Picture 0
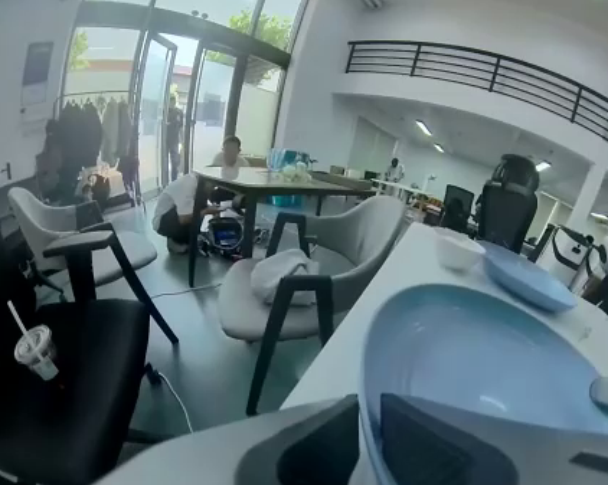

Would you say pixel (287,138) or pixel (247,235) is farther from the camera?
Pixel (287,138).
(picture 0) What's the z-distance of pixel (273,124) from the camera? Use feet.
14.2 feet.
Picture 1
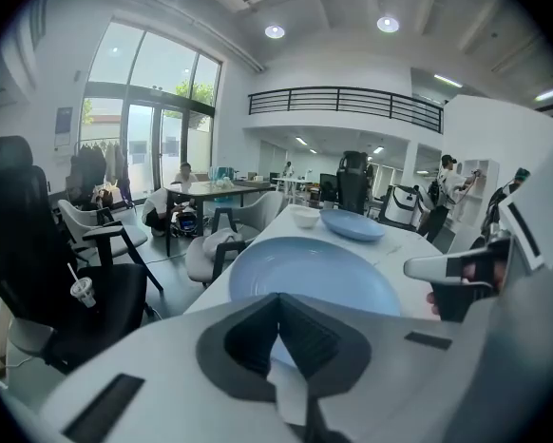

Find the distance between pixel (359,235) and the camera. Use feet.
1.2 feet.
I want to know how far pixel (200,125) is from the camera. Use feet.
11.3 feet.
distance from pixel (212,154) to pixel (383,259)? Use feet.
16.3 feet.
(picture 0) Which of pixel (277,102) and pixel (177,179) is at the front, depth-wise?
Pixel (177,179).
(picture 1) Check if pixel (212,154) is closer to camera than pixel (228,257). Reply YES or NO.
NO.
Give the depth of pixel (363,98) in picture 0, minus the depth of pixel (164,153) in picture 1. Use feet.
7.4 feet.
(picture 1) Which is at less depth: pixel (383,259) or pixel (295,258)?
Pixel (295,258).
